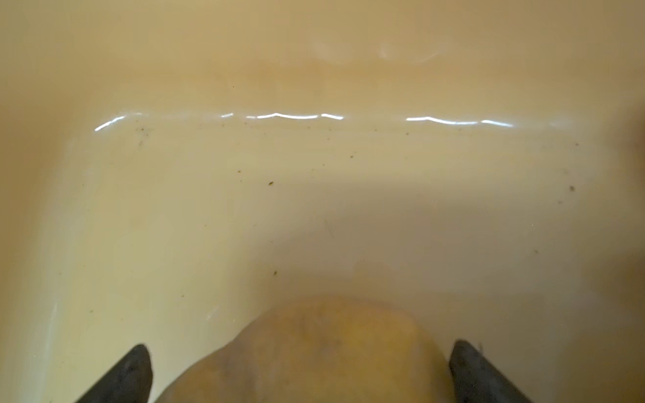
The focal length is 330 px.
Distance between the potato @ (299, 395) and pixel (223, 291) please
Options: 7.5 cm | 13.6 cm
7.5 cm
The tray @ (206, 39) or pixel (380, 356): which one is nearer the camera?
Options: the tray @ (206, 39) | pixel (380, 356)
pixel (380, 356)
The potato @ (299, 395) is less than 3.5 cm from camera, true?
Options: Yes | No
No
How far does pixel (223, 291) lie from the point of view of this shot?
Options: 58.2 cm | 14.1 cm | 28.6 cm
14.1 cm
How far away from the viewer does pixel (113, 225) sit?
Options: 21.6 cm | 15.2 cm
15.2 cm
